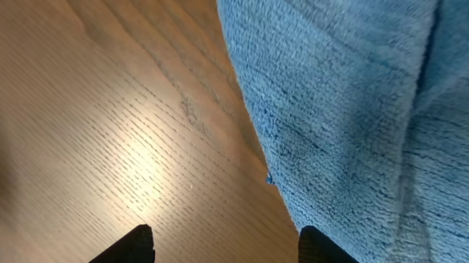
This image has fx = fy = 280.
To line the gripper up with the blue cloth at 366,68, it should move 7.9 cm right and 4.8 cm up.
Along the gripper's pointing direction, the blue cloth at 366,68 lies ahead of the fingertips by 8.5 cm.
